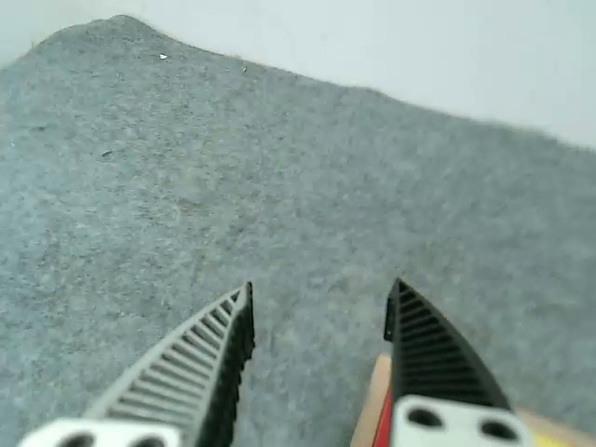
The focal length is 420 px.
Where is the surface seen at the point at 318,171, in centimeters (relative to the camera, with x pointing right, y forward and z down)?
(1.6, 33.2, -4.4)

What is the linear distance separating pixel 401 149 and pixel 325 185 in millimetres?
75

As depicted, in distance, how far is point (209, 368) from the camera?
9.3 cm

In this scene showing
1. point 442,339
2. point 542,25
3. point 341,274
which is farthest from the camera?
point 542,25

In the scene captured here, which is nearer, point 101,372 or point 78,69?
point 101,372

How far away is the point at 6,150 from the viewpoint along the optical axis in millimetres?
342

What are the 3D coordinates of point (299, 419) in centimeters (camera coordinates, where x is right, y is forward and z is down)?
(0.1, 21.5, 9.8)

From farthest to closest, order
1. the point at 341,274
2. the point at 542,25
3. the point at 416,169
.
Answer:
the point at 542,25
the point at 416,169
the point at 341,274

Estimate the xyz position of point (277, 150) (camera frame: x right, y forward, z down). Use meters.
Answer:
(-0.018, 0.348, -0.064)

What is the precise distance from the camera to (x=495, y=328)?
0.812ft

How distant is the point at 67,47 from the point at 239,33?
0.604 ft

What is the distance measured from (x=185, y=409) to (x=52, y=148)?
332 millimetres

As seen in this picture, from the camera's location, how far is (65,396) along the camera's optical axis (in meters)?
0.224

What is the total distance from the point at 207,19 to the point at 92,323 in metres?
0.387

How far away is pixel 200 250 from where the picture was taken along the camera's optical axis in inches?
11.16

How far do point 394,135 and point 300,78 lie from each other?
12.1 centimetres

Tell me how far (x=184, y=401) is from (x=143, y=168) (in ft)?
0.916

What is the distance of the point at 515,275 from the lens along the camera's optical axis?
0.892 feet

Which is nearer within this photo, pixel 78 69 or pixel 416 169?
pixel 416 169

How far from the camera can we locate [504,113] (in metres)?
0.433

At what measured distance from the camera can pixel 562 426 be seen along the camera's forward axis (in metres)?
0.214

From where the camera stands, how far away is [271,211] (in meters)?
0.305
